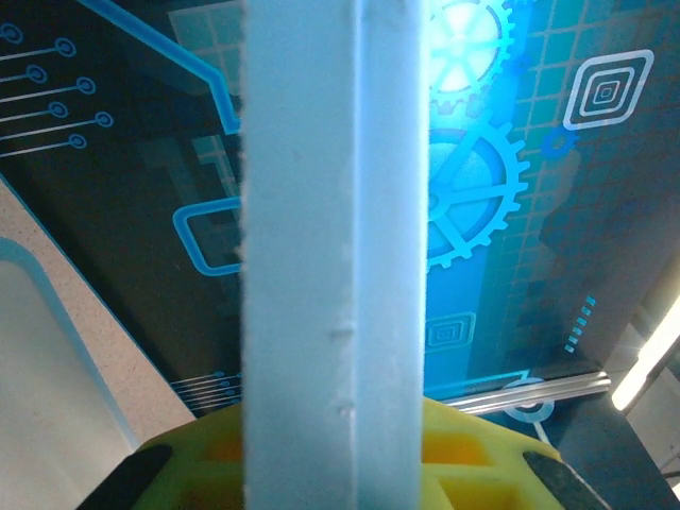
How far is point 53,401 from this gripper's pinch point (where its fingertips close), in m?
0.27

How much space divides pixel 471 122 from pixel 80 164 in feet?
1.53

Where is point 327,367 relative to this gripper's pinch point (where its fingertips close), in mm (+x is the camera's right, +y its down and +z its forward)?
(-3, -21, -45)

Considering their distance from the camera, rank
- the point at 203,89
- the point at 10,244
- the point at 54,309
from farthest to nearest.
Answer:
the point at 203,89, the point at 54,309, the point at 10,244

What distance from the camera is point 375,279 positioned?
1.90 inches

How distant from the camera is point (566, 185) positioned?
0.59 m

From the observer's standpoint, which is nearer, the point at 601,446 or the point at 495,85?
the point at 495,85

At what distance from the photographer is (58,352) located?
255 millimetres

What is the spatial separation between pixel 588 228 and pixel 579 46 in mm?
309

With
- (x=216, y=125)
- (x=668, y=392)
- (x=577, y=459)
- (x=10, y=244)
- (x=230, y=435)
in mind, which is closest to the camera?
(x=230, y=435)

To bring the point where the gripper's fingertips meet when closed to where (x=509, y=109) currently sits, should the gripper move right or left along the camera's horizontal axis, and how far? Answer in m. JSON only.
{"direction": "right", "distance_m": 0.206}

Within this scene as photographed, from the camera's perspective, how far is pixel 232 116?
461mm

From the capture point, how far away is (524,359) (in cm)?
91.3

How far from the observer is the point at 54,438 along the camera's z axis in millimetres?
284

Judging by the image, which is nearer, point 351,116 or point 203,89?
point 351,116

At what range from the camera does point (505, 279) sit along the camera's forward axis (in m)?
0.72

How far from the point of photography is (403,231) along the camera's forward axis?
0.05m

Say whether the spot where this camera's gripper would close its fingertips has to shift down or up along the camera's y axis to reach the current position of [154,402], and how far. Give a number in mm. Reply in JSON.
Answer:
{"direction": "down", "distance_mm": 216}

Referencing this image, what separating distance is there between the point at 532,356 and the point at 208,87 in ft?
2.75

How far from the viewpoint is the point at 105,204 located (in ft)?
1.68

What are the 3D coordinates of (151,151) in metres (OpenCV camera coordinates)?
(-0.218, -0.119, 0.475)

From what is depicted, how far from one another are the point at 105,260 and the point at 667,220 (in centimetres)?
87.0

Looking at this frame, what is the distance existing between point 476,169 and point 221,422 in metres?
0.55

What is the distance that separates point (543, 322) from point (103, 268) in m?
0.79

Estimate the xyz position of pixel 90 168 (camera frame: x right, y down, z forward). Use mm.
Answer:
(-291, -100, 479)

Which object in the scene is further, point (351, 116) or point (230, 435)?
point (230, 435)

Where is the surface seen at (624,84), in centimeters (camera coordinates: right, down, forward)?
(34.5, -20.6, 49.6)
